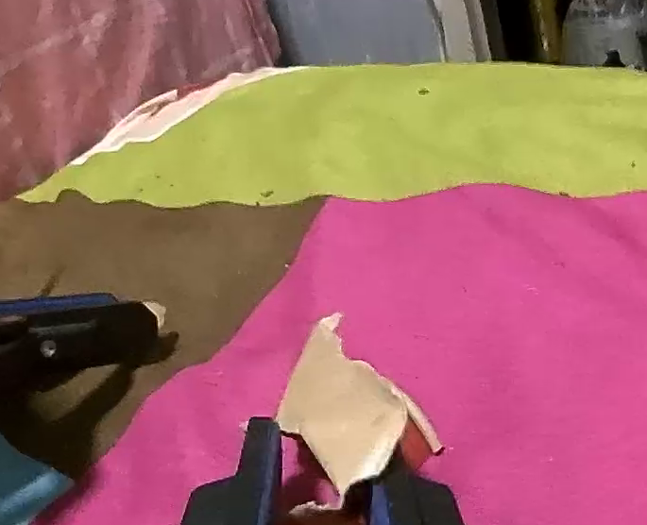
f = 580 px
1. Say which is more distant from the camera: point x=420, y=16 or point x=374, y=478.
point x=420, y=16
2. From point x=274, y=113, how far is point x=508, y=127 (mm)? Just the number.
150
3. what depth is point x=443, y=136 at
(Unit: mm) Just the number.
245
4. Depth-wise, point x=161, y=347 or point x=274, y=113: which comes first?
point x=161, y=347
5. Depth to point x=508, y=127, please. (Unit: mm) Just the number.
230
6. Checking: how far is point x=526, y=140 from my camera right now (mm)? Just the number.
214
